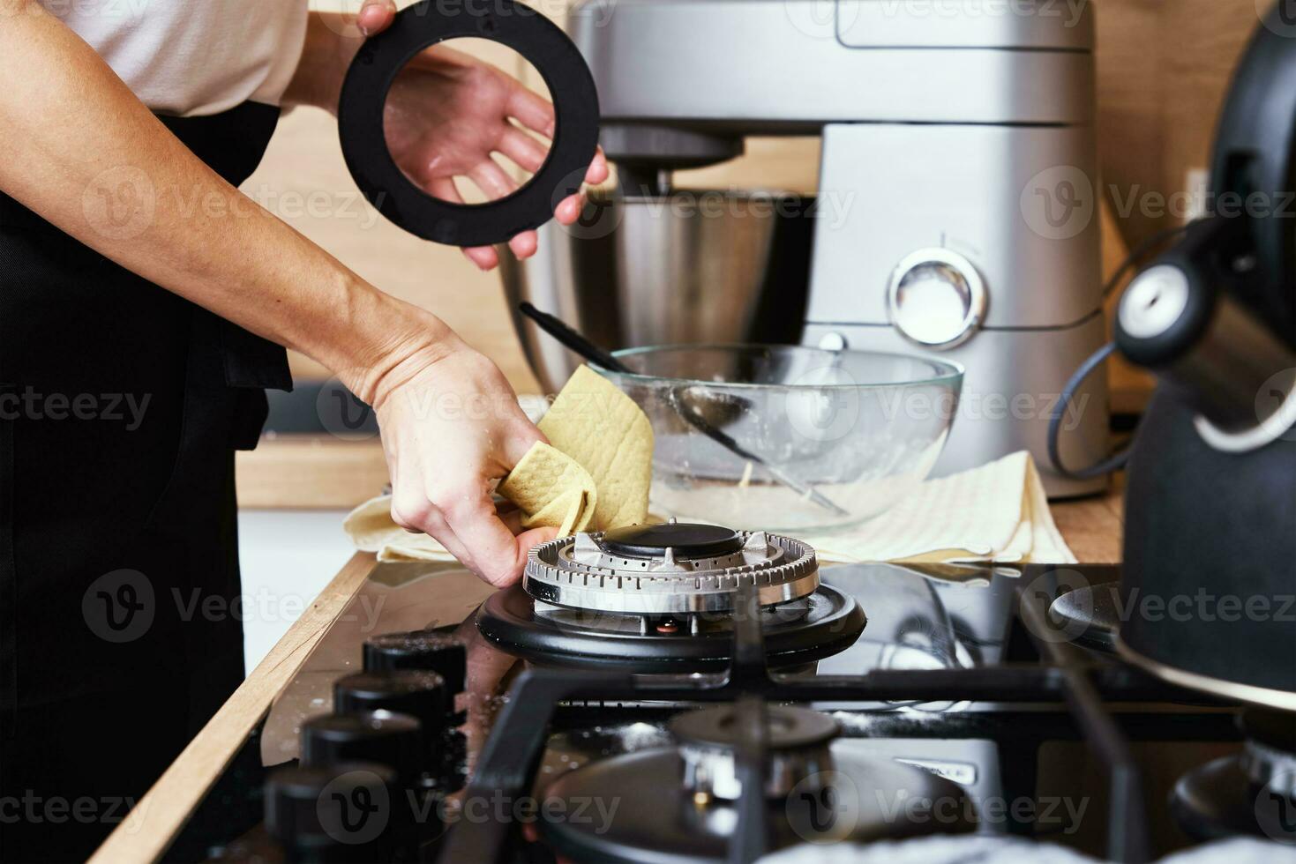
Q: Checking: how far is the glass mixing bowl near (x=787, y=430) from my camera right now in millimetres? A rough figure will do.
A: 1163 mm
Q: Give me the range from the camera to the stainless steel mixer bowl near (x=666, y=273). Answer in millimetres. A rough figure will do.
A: 1369 mm
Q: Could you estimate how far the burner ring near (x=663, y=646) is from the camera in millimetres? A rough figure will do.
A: 831 mm
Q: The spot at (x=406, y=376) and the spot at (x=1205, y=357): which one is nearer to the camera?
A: The spot at (x=1205, y=357)
